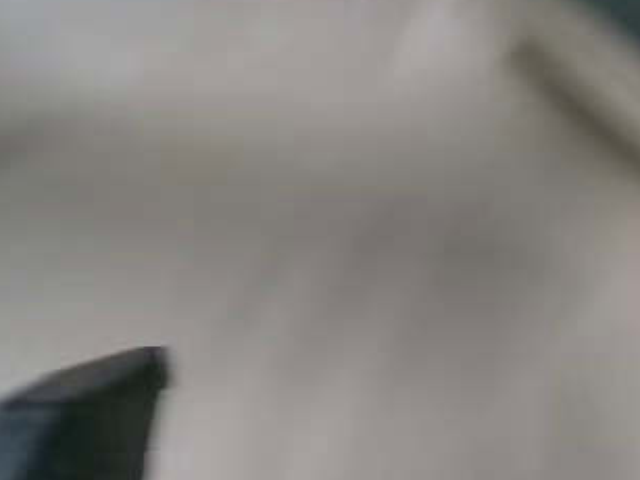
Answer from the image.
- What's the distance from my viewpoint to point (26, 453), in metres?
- 0.069 m.
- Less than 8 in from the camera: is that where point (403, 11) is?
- no
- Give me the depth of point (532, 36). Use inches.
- Around 13.4 in.
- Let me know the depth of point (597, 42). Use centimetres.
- Maybe 31.3 cm.
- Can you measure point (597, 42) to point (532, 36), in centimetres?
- The distance is about 3.3 cm.
